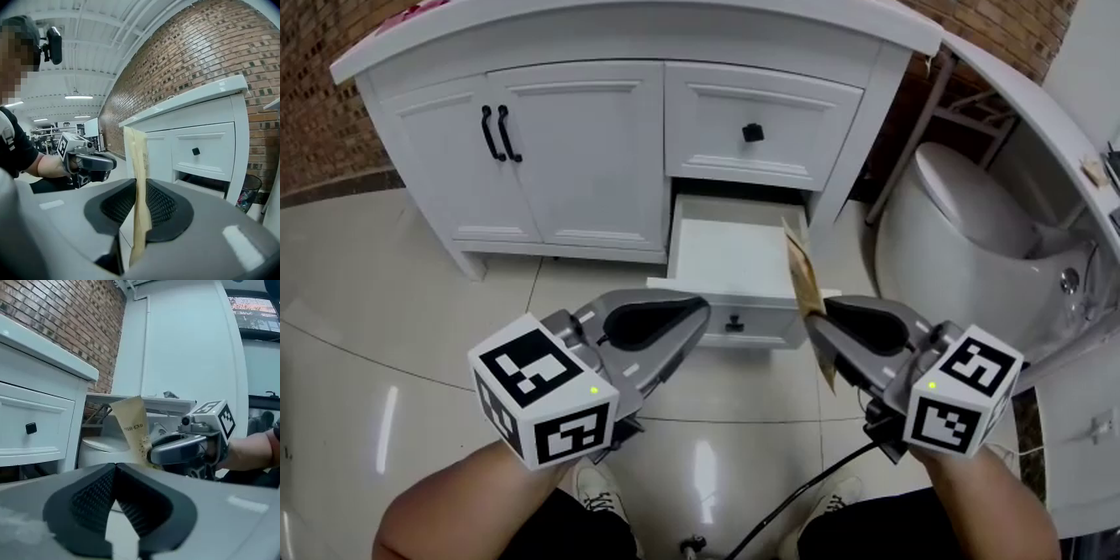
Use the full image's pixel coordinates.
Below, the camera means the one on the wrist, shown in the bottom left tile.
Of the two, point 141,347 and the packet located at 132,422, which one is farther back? I think point 141,347.
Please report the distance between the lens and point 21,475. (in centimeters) About 53.1 cm from the camera.
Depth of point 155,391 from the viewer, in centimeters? The camera is 123.8 cm from point 155,391.
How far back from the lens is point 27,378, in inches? That's 9.3 in.
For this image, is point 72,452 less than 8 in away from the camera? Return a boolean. False
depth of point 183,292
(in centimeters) Approximately 114.2 cm.
